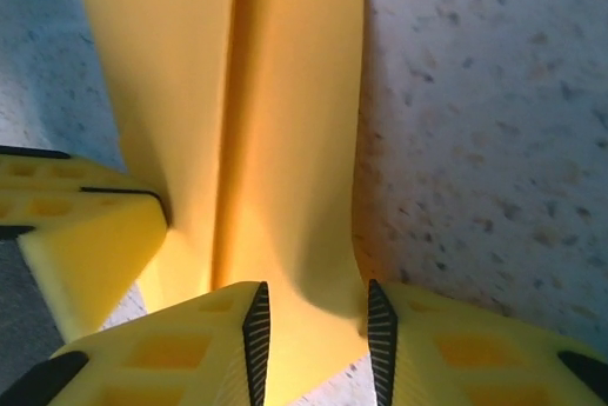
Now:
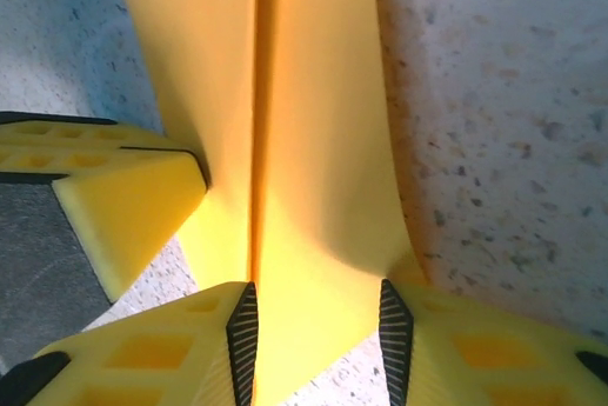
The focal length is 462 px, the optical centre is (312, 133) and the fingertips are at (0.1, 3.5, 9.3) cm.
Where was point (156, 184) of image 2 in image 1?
[122, 232]
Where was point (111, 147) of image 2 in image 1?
[70, 189]
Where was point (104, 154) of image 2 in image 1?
[65, 199]
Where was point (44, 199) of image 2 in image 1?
[7, 255]
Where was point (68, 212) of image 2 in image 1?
[33, 268]
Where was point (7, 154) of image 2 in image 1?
out of view
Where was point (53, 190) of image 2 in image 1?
[18, 245]
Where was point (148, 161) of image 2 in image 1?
[113, 208]
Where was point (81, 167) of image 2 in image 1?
[44, 217]
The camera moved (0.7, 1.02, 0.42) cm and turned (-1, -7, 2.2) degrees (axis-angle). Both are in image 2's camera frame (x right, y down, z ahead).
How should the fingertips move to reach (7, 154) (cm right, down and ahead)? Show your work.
Match in image 1: out of view, so can't triangulate
Estimated depth ≈ 11.7 cm
Right of the camera = (x - centre x) * depth / focal length = (7 - 312) * 11.7 / 462 = -7.7 cm
Down from the camera = (y - centre y) * depth / focal length = (154 - 133) * 11.7 / 462 = 0.5 cm
From the fingertips = (right, down, depth) - fingertips = (-7.7, 0.5, 11.7) - (0.1, 3.5, 9.3) = (-7.8, -3.0, 2.4) cm
Would the fingertips close on that exact spot? no
